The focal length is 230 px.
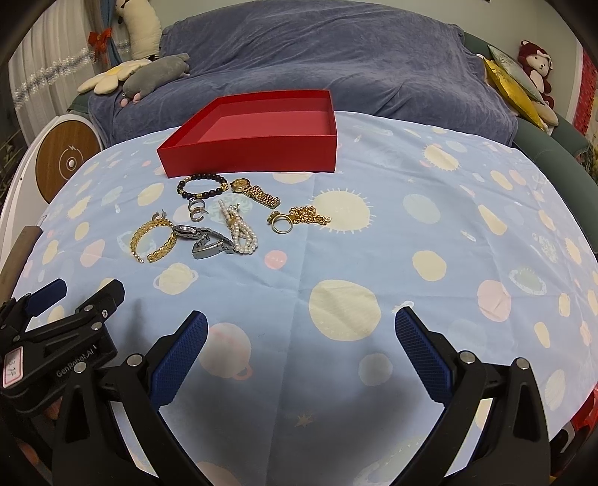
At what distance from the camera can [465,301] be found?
157mm

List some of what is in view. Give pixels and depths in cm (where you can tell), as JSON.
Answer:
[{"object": "dark bead bracelet", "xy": [202, 185]}, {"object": "gold cuff bangle", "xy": [153, 239]}, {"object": "silver watch", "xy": [204, 241], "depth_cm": 20.9}, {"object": "gold watch", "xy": [256, 193], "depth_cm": 24.6}, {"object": "pearl strand", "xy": [239, 232]}, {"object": "empty red box", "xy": [254, 153], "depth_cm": 26.0}]

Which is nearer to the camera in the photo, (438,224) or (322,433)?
(322,433)

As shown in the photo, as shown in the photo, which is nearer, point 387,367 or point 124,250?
point 387,367

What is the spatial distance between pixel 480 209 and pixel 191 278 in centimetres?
34.0

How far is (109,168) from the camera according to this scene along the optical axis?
1.151 ft

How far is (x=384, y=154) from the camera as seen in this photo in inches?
11.81

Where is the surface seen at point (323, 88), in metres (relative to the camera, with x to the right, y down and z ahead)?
(0.091, -0.585, 0.728)

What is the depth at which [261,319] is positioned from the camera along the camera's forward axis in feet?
0.527

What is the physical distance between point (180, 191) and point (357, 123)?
318 mm

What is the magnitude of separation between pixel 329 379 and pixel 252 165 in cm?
24.9

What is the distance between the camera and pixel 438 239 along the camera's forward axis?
20.3cm

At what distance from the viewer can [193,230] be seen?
0.218 m

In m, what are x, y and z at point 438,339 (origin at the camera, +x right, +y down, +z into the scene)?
(0.057, 0.039, 0.075)

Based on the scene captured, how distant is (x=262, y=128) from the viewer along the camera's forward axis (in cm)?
37.6

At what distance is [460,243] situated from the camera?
0.198 m

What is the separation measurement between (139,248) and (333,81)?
33.90 inches

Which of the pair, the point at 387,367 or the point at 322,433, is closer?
the point at 322,433
